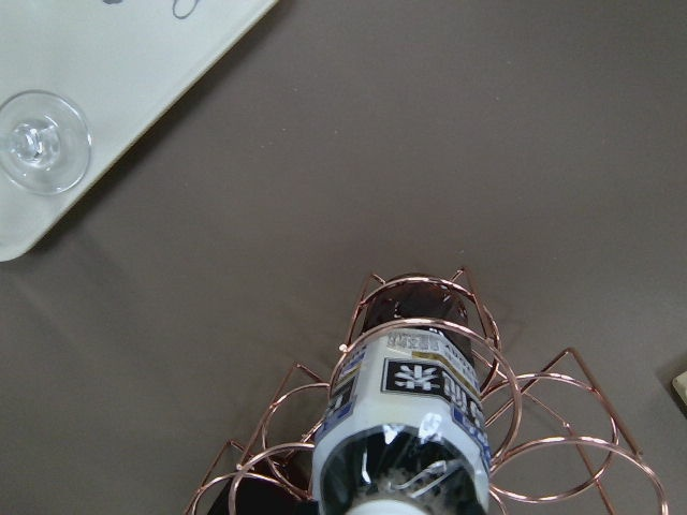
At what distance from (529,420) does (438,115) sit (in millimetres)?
233

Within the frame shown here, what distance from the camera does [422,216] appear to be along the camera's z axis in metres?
0.344

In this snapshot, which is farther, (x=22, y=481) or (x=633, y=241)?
(x=22, y=481)

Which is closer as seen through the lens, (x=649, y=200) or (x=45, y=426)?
(x=649, y=200)

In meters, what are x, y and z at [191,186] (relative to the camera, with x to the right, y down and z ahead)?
(-0.106, -0.049, 0.345)

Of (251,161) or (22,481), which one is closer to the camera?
(251,161)

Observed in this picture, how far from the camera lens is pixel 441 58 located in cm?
32.3

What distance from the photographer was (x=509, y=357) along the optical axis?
0.362 meters

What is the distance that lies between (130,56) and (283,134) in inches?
4.41

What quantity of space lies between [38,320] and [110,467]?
12.9 cm

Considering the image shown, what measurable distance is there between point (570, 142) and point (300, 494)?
294 mm

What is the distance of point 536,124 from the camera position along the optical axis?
32.9 centimetres

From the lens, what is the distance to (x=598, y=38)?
318 mm

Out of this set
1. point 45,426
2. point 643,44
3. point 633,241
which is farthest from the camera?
point 45,426

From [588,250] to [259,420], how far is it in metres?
0.270

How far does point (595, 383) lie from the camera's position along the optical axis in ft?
1.189

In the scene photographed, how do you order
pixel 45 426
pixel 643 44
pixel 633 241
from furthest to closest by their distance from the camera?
pixel 45 426
pixel 633 241
pixel 643 44

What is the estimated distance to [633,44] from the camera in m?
0.318

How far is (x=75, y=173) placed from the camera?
0.341 meters

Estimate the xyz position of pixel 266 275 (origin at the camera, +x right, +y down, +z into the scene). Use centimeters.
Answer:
(-5.6, 1.4, 35.6)

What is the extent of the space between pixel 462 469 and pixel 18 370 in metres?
0.358

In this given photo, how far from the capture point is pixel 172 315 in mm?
364

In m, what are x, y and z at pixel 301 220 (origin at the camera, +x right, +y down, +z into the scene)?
(-0.031, -0.025, 0.347)
